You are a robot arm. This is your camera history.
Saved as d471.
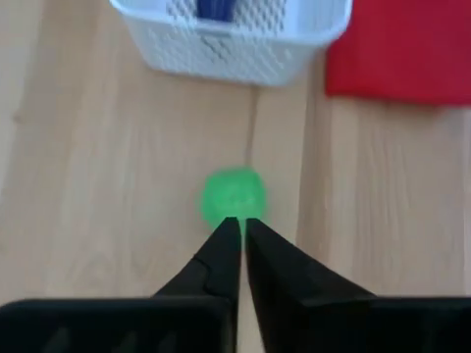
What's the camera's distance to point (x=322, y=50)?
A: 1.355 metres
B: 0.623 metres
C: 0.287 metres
C
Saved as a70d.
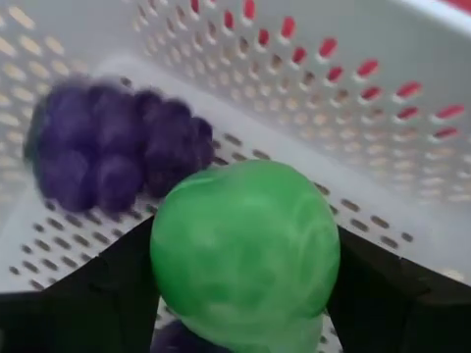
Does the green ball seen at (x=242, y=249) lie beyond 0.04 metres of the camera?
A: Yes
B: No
A
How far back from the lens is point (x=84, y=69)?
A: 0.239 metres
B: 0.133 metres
B
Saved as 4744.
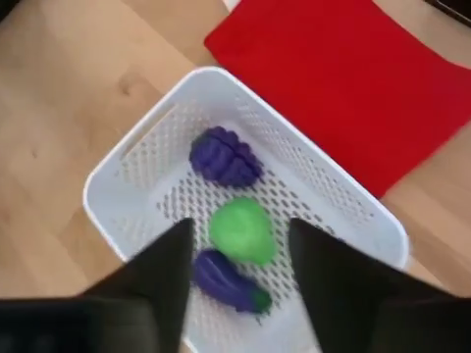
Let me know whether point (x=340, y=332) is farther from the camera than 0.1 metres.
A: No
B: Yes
A
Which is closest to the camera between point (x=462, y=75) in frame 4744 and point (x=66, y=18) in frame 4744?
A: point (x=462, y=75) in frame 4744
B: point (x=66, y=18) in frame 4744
A
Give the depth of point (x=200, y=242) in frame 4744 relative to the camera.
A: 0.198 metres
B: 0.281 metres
B
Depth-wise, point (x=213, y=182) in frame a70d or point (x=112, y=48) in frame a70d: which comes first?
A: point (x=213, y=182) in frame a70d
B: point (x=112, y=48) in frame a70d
A
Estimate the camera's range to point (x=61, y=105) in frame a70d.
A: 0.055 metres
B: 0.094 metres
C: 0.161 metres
B
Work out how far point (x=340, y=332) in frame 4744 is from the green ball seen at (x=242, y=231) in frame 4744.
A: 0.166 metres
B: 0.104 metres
A
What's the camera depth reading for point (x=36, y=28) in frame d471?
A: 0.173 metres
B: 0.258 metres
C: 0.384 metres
B
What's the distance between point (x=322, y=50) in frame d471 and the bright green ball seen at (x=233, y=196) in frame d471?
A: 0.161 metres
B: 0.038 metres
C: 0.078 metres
A
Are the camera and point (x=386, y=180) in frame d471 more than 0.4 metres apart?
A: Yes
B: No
B
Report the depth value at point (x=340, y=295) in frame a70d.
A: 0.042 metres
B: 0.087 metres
B
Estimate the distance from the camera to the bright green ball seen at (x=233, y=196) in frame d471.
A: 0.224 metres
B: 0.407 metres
A
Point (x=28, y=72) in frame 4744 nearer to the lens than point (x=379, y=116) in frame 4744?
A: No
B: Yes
A
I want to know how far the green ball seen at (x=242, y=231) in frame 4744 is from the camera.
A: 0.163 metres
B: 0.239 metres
B
